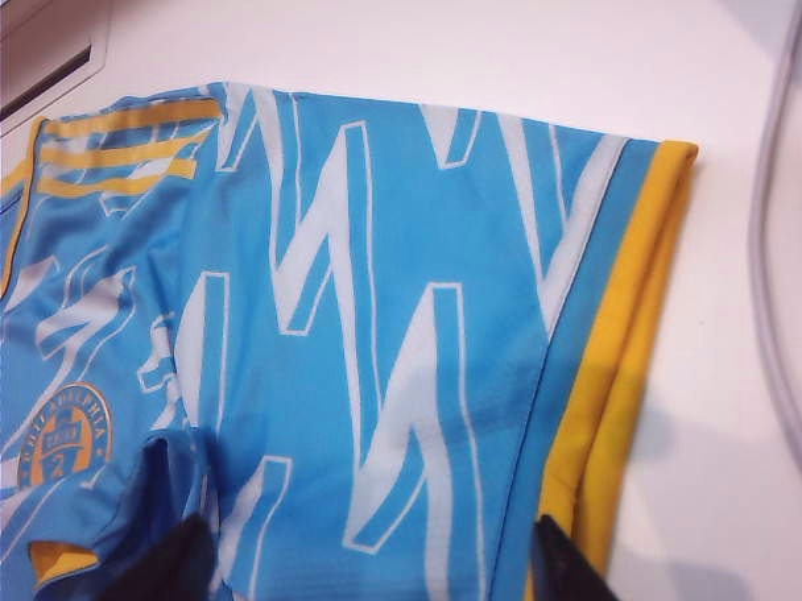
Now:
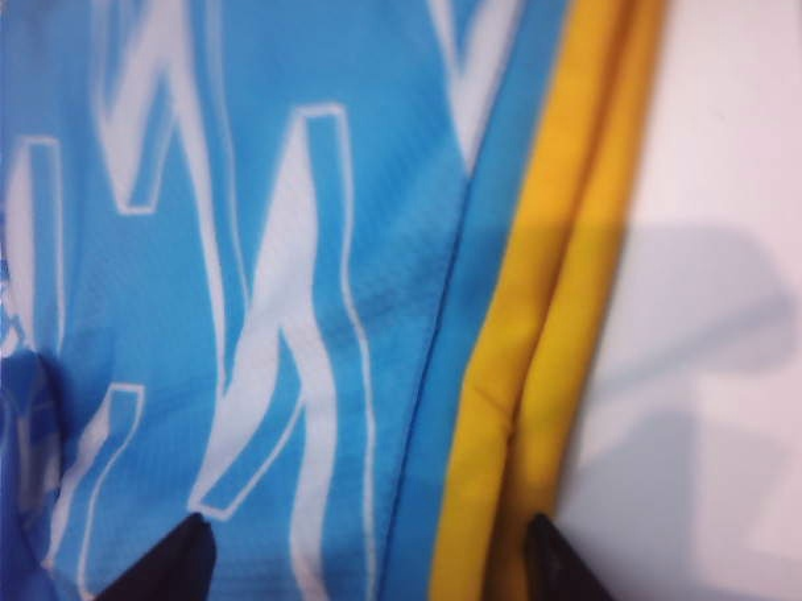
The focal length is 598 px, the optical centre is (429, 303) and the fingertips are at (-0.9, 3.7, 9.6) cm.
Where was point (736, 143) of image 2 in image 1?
[715, 343]
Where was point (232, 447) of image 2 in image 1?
[371, 505]
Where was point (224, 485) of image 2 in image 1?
[369, 531]
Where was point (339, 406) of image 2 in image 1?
[454, 481]
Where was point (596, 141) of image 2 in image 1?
[629, 331]
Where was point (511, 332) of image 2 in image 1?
[574, 441]
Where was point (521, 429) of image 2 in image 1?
[583, 503]
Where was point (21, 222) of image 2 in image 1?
[194, 331]
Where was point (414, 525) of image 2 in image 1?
[512, 561]
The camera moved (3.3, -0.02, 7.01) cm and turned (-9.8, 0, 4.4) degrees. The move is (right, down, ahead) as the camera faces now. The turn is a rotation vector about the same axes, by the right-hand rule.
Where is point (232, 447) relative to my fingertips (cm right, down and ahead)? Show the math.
Match in image 1: (371, 505)
Lens distortion: small
With the camera's turn undone = (371, 505) rotated by (9.8, 0, -4.4) degrees = (385, 400)
Parallax in x = 385 - 232 = 153 px
Pixels from centre = 385 - 429 = -44 px
Depth = (focal length * move right - pixels from centre * move ahead) / parallax = (598 * 3.3 - (-44) * 7.01) / 153 = (1973.4 - (-308.44)) / 153 = 2281.84 / 153 = 14.9 cm
Right of the camera = (x - centre x) * depth / focal length = (232 - 429) * 14.9 / 598 = -4.9 cm
Down from the camera = (y - centre y) * depth / focal length = (447 - 303) * 14.9 / 598 = 3.6 cm
From the fingertips = (right, down, depth) - fingertips = (-4.9, 3.6, 14.9) - (-0.9, 3.7, 9.6) = (-4.0, -0.1, 5.3) cm
Between the fingers? no
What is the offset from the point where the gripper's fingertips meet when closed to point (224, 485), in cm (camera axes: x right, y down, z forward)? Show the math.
Match in image 1: (369, 531)
Lens distortion: small
With the camera's turn undone = (369, 531) rotated by (9.8, 0, -4.4) degrees = (385, 424)
Parallax in x = 385 - 224 = 161 px
Pixels from centre = 385 - 429 = -44 px
Depth = (focal length * move right - pixels from centre * move ahead) / parallax = (598 * 3.3 - (-44) * 7.01) / 161 = (1973.4 - (-308.44)) / 161 = 2281.84 / 161 = 14.2 cm
Right of the camera = (x - centre x) * depth / focal length = (224 - 429) * 14.2 / 598 = -4.9 cm
Down from the camera = (y - centre y) * depth / focal length = (485 - 303) * 14.2 / 598 = 4.3 cm
From the fingertips = (right, down, depth) - fingertips = (-4.9, 4.3, 14.2) - (-0.9, 3.7, 9.6) = (-4.0, 0.6, 4.6) cm
Between the fingers? no
